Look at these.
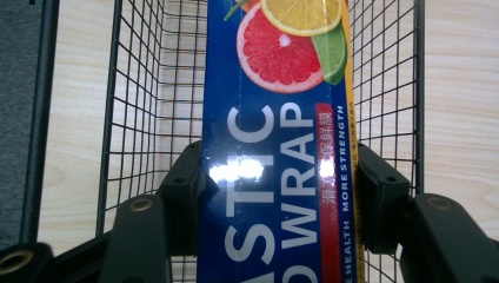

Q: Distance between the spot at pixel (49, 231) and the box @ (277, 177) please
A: 18.9 centimeters
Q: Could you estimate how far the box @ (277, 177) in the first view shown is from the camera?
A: 6.7 centimeters
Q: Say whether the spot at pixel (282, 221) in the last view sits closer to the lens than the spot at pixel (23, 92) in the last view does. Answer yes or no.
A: yes
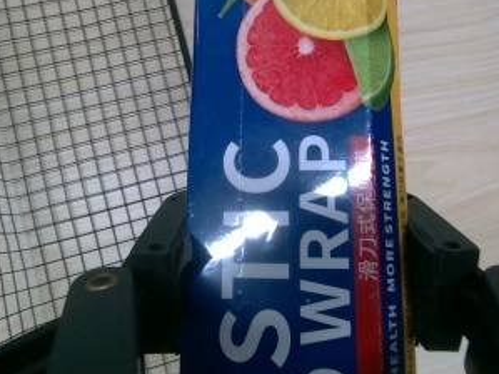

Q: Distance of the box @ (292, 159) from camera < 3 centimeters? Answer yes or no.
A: no
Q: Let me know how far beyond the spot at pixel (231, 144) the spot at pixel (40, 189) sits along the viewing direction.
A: 18.6 centimeters
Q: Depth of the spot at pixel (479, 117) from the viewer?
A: 29.4 centimeters
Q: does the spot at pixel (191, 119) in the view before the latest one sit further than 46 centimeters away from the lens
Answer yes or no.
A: no
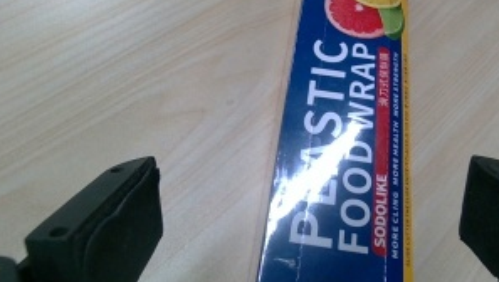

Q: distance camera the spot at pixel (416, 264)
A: 16.4 centimeters
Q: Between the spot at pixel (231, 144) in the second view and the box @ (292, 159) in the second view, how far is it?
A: 1.2 centimeters
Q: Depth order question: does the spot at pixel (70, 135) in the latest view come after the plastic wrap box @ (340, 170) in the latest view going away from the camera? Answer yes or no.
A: yes
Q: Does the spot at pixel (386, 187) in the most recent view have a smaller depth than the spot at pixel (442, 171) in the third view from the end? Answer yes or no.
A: yes
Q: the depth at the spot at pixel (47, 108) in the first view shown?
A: 7.0 centimeters
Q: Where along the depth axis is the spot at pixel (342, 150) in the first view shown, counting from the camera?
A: 6.8 centimeters
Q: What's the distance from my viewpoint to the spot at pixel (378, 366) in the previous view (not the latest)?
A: 6.5 centimeters
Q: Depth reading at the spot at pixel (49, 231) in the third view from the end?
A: 17.6 centimeters
